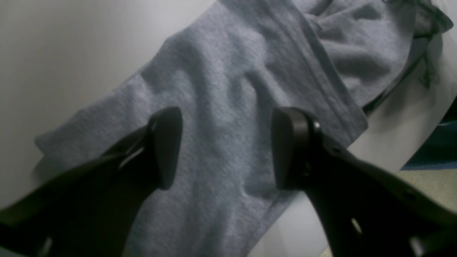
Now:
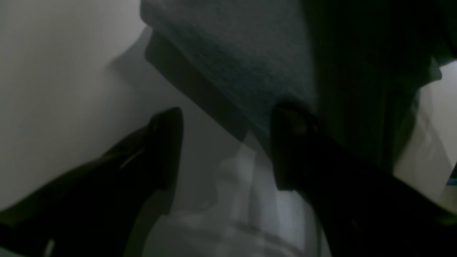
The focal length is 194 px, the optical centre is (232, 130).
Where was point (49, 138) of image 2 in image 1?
[35, 182]
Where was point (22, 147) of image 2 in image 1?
[22, 189]
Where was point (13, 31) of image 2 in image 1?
[11, 127]
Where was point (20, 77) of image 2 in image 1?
[17, 151]
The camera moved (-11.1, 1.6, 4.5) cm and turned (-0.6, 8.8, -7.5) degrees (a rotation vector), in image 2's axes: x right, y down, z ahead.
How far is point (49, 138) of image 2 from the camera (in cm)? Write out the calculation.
Same point in image 1: (35, 182)
Lens distortion: small
Without the rotation = (35, 182) rotated by (0.6, -8.8, 7.5) degrees = (-43, 157)
Parallax in x = -43 - 49 = -92 px
Pixels from centre = -43 - 232 = -275 px
Depth = (focal length · move right - pixels from centre · move ahead) / parallax = (194 · (-11.1) - (-275) · 4.5) / (-92) = (-2153.4 - (-1237.5)) / (-92) = -915.9 / (-92) = 10.0 cm
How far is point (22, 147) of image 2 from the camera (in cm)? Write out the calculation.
Same point in image 1: (22, 189)
Lens distortion: too large to triangulate
Estimated depth ≈ 8.9 cm
